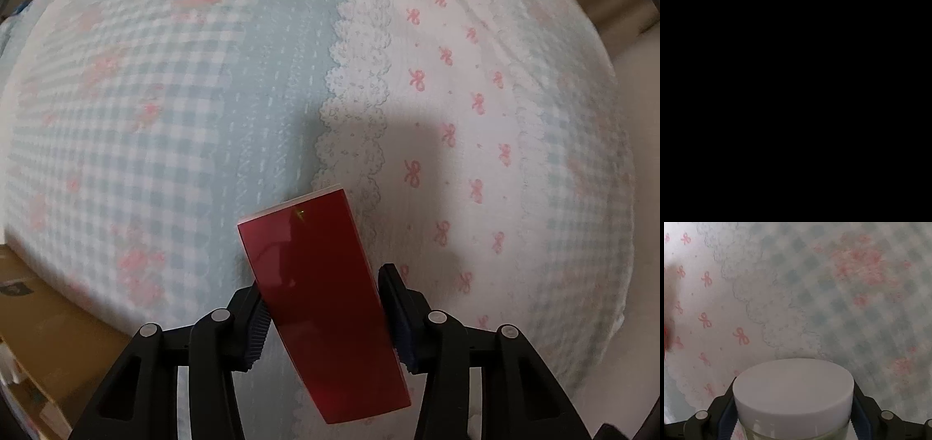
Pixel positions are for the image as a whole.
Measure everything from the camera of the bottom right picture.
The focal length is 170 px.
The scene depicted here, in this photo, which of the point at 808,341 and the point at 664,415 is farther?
the point at 664,415

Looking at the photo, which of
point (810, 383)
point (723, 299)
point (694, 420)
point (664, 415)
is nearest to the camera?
point (694, 420)

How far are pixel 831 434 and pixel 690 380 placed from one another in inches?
5.25

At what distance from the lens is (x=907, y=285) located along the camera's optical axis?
8.4 centimetres

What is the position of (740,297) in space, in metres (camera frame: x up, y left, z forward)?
(0.022, 0.038, 0.108)

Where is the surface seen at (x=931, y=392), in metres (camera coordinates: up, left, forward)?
(-0.042, -0.095, 0.087)

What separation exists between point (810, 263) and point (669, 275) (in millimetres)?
129

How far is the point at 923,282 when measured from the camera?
8.1 cm

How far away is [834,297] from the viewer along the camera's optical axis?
96mm

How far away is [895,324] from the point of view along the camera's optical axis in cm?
9.0

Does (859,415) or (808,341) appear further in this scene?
(808,341)

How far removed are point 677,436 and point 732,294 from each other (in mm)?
93

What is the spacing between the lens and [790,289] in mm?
100

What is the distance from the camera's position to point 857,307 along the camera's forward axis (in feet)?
0.31

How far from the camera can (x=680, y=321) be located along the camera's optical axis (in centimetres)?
12.4

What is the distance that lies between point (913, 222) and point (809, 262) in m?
0.08

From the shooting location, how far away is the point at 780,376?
0.09m
